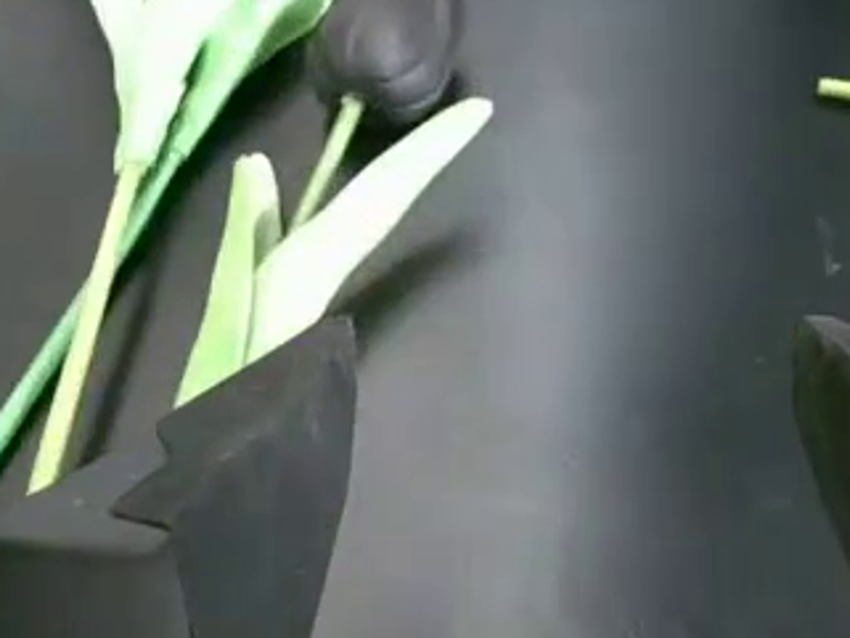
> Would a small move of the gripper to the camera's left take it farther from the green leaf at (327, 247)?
no
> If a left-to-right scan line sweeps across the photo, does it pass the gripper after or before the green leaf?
after
